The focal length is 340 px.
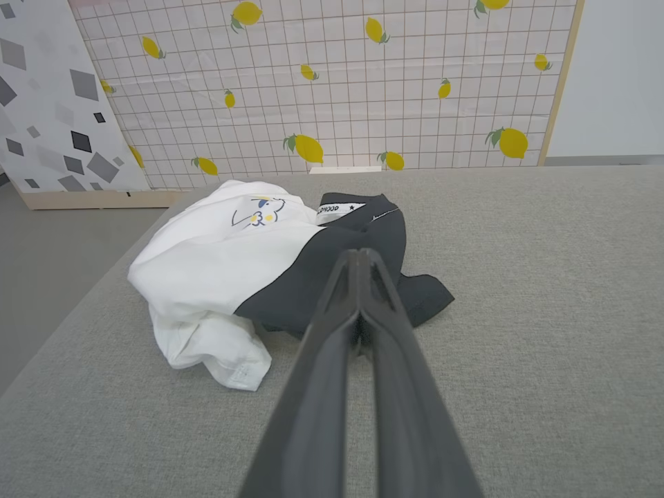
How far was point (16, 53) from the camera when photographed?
2.980 ft

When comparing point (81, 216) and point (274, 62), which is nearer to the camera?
point (274, 62)

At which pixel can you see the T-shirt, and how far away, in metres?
[215,256], 0.263 metres

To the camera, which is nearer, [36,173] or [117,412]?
[117,412]

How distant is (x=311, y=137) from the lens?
0.976 metres

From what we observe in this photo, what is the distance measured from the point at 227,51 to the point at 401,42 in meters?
0.443

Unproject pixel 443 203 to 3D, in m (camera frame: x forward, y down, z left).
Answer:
(0.397, -0.056, -0.135)

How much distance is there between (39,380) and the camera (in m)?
0.287

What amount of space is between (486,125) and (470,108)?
6.7 cm

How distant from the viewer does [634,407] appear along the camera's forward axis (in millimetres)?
201

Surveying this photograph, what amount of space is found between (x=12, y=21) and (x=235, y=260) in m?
1.155

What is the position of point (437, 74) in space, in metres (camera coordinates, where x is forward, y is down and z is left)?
(0.830, -0.448, -0.271)

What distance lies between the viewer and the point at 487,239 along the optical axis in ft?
1.084

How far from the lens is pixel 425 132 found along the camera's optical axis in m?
0.926

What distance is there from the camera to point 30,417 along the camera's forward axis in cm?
26.0

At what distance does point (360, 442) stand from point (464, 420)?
0.067m

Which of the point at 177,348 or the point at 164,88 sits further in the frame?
the point at 164,88

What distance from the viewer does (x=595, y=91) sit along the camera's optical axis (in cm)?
96.1
